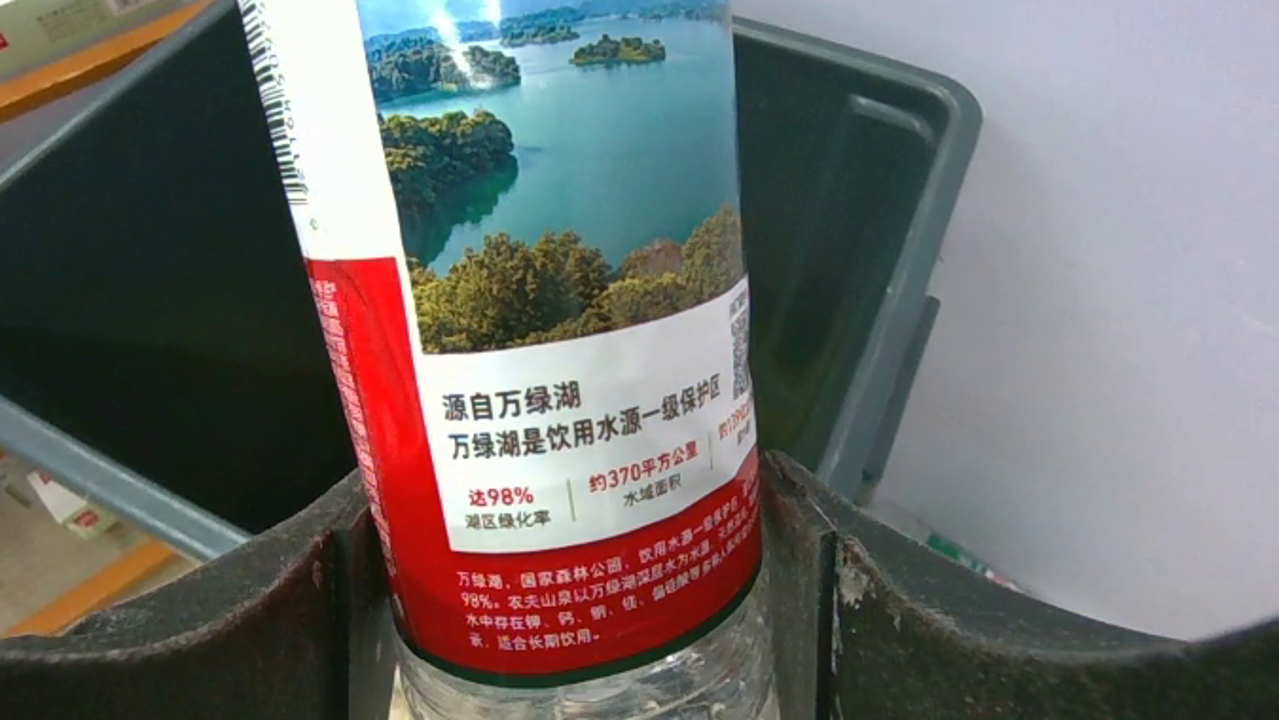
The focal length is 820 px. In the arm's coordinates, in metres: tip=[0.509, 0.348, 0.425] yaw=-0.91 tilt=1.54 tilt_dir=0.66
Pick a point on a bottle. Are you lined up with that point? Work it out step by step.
Bottle: at (493, 59)
Spot straight below the gripper: (586, 465)
Offset right in the image ≈ -0.006 m
Offset up in the image ≈ -0.004 m
Image right, in the arm's axes = (cos(yaw), sin(yaw)) = (cos(-0.91), sin(-0.91)) = (0.614, -0.790)
Image up, in the arm's axes = (-sin(yaw), cos(yaw)) = (0.790, 0.614)
Move = offset right × image right + offset up × image up = -0.006 × (0.614, -0.790) + (-0.004) × (0.790, 0.614) = (-0.007, 0.002) m
Target = tip + move = (0.509, 0.348) + (-0.007, 0.002) = (0.502, 0.350) m
Distance to move = √((-0.007)² + 0.002²) = 0.007 m
Lined up (within 0.02 m)? 0.007 < 0.02, so yes
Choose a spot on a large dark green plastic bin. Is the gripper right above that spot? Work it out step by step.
Large dark green plastic bin: at (86, 311)
Spot straight below the gripper: (586, 465)
Offset right in the image ≈ -0.210 m
Offset up in the image ≈ 0.143 m
Image right, in the arm's axes = (cos(yaw), sin(yaw)) = (cos(-0.91), sin(-0.91)) = (0.614, -0.790)
Image up, in the arm's axes = (-sin(yaw), cos(yaw)) = (0.790, 0.614)
Move = offset right × image right + offset up × image up = -0.210 × (0.614, -0.790) + 0.143 × (0.790, 0.614) = (-0.016, 0.254) m
Target = tip + move = (0.509, 0.348) + (-0.016, 0.254) = (0.493, 0.602) m
Distance to move = √((-0.016)² + 0.254²) = 0.255 m
Lined up (within 0.02 m)? 0.255 ≥ 0.02, so no
